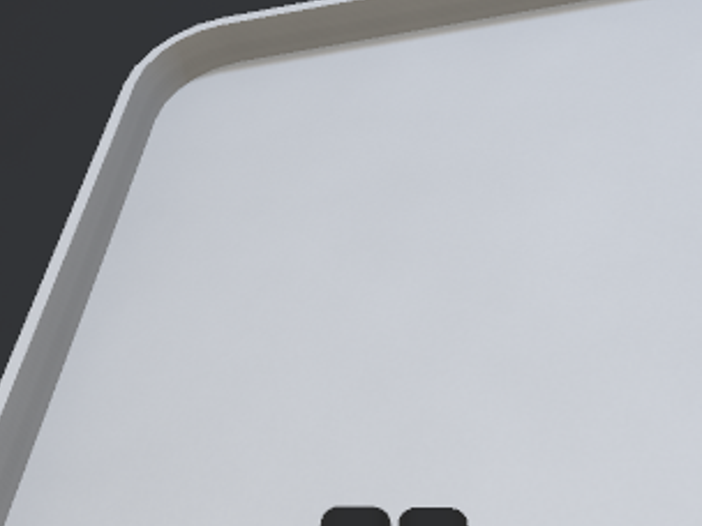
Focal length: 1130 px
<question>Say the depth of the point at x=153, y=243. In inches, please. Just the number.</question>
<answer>8.3</answer>
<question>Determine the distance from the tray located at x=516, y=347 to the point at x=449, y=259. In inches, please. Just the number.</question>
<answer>0.9</answer>
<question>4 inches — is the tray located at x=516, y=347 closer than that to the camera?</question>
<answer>No</answer>
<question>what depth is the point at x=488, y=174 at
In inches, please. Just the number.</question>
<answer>7.7</answer>
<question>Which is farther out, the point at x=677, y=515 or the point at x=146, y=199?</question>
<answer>point at x=146, y=199</answer>
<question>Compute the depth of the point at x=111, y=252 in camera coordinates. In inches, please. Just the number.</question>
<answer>8.3</answer>
